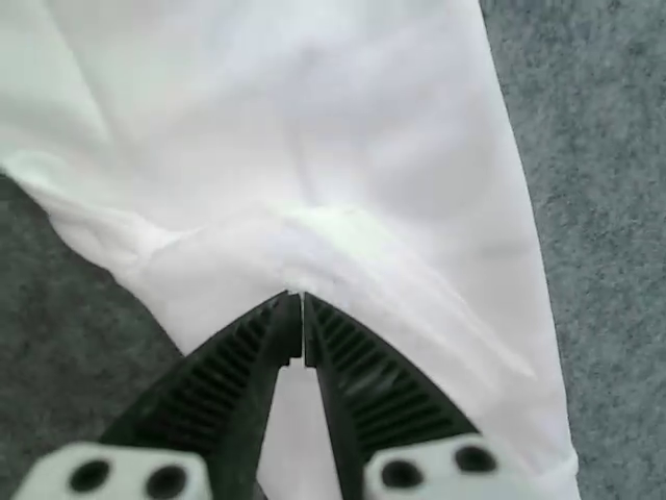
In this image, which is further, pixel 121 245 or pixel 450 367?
pixel 450 367

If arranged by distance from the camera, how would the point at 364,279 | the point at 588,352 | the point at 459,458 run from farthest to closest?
the point at 588,352 → the point at 364,279 → the point at 459,458

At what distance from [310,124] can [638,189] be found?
4.77 inches

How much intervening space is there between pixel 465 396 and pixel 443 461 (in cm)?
10.4

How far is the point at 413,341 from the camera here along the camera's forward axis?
16.5cm

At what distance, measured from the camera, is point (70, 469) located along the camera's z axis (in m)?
0.072

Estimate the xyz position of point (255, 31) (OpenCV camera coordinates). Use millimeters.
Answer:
(-20, -61, 135)

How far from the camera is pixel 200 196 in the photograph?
0.482ft

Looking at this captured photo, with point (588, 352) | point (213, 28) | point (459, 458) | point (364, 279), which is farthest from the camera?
point (588, 352)

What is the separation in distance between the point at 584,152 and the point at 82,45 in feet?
0.526

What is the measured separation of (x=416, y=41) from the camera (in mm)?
144

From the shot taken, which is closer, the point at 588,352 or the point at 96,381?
the point at 96,381

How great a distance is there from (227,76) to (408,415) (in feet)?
0.343

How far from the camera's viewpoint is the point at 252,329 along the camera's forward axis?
0.112 metres

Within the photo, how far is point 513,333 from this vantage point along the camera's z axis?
174mm

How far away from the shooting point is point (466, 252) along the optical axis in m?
0.167

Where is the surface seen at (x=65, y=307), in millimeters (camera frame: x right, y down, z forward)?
(-83, 20, 151)

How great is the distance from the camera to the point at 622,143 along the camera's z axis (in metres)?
0.165

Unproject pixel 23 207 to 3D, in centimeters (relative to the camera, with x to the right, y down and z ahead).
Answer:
(-9.0, -1.1, 14.1)

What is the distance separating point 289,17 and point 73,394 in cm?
14.0

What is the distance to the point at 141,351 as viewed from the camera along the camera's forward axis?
0.522ft

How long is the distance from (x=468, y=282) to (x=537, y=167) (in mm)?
46

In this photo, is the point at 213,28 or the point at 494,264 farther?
the point at 494,264
